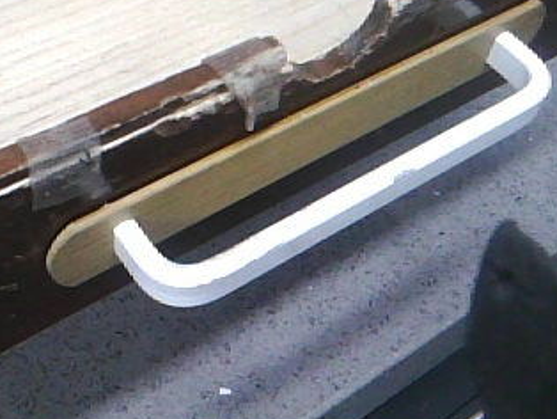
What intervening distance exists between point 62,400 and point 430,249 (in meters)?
0.19

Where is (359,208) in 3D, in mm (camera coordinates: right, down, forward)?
(24, 0, 266)

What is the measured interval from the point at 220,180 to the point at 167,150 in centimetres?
2.6

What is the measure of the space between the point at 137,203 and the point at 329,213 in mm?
56

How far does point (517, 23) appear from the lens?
0.32m

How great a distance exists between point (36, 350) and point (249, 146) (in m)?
0.18

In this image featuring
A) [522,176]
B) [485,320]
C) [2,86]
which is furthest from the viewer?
[522,176]

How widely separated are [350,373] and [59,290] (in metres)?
0.17

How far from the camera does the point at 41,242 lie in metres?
0.24

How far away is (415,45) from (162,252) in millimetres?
107

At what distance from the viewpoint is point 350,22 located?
355 millimetres

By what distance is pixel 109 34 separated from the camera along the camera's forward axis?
344 mm

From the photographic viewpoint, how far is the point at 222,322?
0.40 metres

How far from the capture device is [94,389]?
14.97 inches

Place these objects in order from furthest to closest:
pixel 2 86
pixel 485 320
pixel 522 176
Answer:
pixel 522 176
pixel 2 86
pixel 485 320

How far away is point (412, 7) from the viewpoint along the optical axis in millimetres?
272

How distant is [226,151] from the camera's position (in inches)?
10.14

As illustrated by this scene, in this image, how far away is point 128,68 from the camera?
1.087ft

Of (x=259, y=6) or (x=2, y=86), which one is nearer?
(x=2, y=86)

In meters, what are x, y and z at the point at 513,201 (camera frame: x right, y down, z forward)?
(0.119, -0.005, 0.458)

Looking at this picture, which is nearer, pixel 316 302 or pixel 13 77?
pixel 13 77

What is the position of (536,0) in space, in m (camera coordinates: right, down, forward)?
(0.093, -0.076, 0.318)

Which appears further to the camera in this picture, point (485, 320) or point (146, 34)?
point (146, 34)
